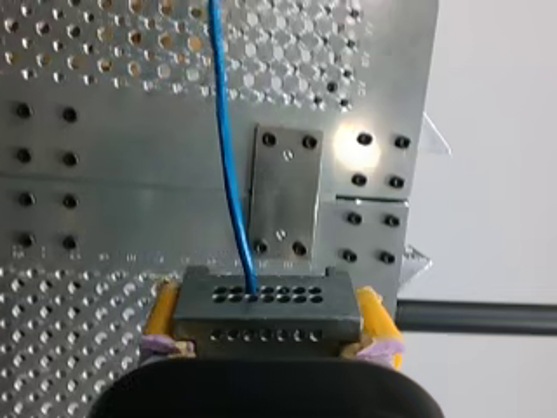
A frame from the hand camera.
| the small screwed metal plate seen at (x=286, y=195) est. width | 5.0 cm |
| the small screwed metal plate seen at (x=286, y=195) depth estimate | 39.4 cm |
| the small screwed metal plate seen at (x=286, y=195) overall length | 9.8 cm |
